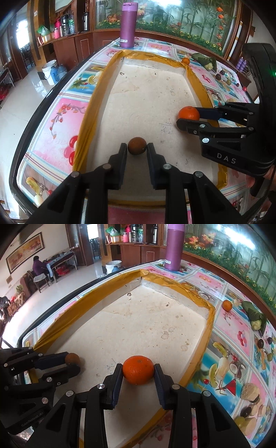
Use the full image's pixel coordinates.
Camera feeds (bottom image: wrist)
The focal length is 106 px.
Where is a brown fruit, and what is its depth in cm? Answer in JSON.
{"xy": [72, 359], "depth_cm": 12.6}
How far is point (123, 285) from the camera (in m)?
0.198
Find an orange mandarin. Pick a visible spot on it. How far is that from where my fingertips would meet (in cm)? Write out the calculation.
Where the fingertips would meet: at (138, 368), depth: about 12.9 cm
Orange mandarin: at (138, 372), depth: about 10.1 cm
Ahead = object depth - fingertip depth = 10.1 - 12.9 = -2.8 cm
Right of the fingertips: about 0.0 cm
Down from the fingertips: about -0.3 cm
Straight-line distance = sqrt(ahead^2 + right^2 + down^2) = sqrt((-2.8)^2 + 0.0^2 + (-0.3)^2) = 2.8 cm
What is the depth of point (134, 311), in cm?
19.1
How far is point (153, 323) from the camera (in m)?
0.176
